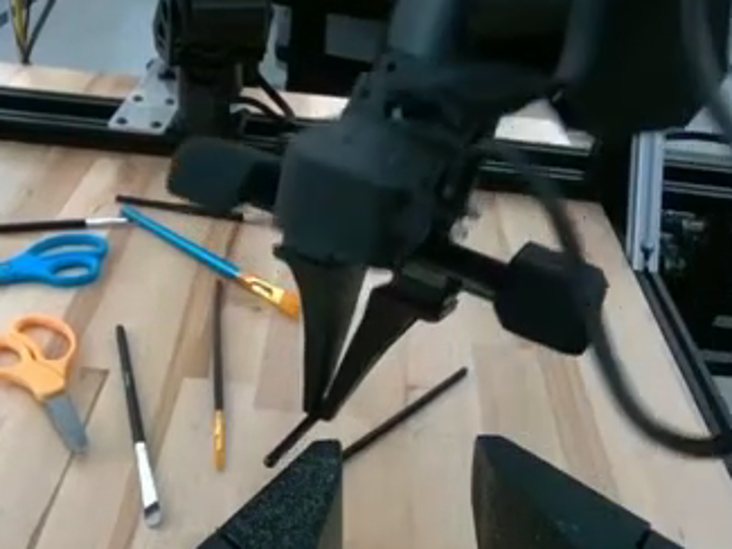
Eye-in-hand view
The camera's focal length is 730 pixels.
Depth reading at the orange scissors at x=34, y=370?
(a) 679mm
(b) 416mm

(b)

Which way, and how far, should the hand shift sideways to be centered on the orange scissors at x=34, y=370?
(a) 185mm right
(b) 185mm left

(b)

